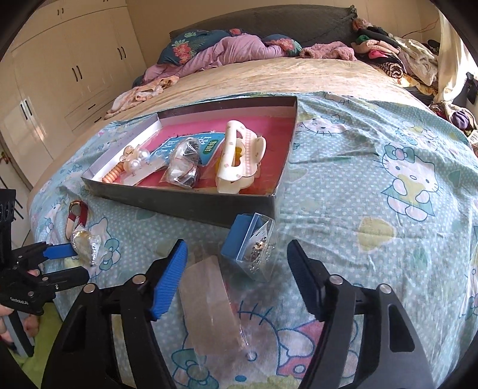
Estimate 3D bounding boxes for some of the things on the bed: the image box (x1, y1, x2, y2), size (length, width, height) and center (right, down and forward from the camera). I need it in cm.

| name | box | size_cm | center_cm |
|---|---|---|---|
| clear plastic box | [221, 213, 277, 281] | [3.1, 2.6, 3.7] | [1.0, 3.6, 11.4] |

